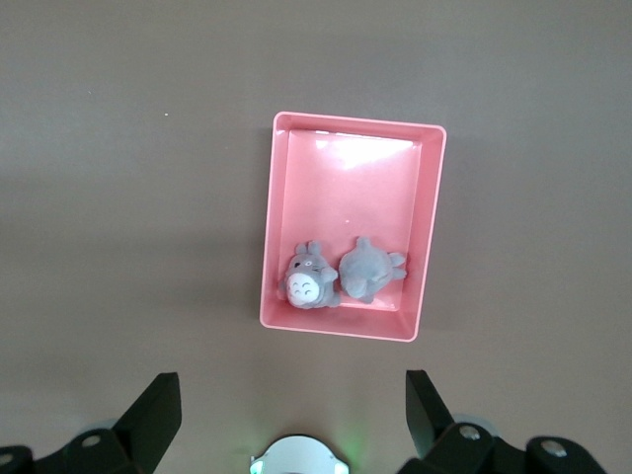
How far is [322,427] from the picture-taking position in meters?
0.73

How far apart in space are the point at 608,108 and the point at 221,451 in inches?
36.13

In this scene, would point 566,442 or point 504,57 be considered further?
point 504,57

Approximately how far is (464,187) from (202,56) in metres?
0.48

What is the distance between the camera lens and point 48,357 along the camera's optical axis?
734mm

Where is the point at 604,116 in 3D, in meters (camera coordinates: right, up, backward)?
(0.452, 0.194, -0.597)

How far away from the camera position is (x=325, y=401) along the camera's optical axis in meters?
0.72

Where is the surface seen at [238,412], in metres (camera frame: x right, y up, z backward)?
(-0.154, -0.336, -0.734)

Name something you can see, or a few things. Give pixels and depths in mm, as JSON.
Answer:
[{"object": "pink bin", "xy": [345, 187], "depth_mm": 642}]

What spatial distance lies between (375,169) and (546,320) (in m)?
0.40

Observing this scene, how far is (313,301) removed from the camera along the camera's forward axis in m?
0.61

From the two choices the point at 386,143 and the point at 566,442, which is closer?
the point at 566,442

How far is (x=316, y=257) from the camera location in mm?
635

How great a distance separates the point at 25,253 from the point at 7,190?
0.12 m

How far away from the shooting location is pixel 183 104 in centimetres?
62.9

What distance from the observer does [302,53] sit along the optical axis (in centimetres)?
60.5

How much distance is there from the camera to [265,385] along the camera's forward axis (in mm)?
720

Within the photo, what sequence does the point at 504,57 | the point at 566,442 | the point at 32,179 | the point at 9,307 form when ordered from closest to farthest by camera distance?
the point at 566,442 < the point at 504,57 < the point at 32,179 < the point at 9,307
